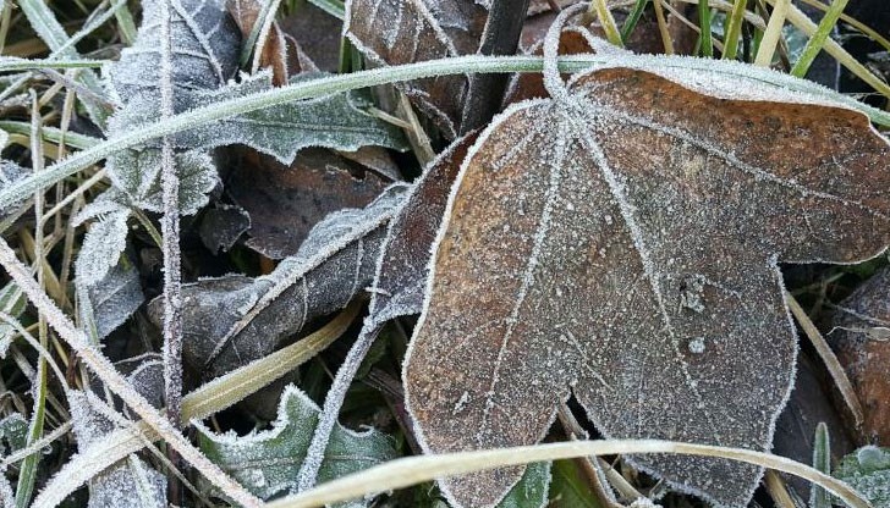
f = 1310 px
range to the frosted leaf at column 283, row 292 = 10 inches
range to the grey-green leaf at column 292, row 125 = 10 inches
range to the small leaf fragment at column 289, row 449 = 9 inches
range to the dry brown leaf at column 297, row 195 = 11 inches
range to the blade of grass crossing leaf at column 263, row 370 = 10 inches
